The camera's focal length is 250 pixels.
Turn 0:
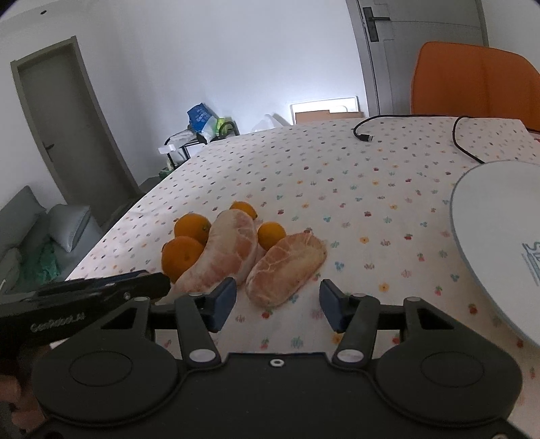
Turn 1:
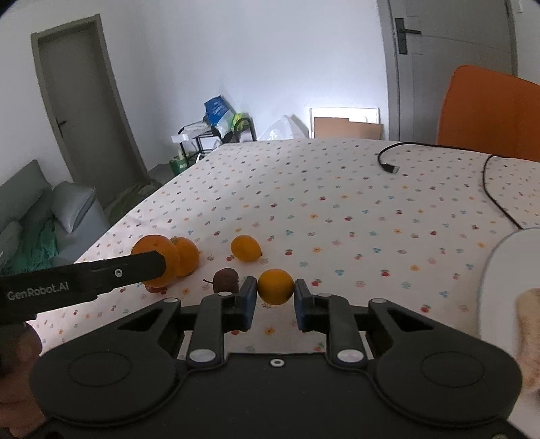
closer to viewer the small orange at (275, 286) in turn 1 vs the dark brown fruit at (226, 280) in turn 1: small orange
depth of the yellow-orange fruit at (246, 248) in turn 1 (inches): 8.8
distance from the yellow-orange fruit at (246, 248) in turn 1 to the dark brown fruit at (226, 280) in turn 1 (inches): 1.7
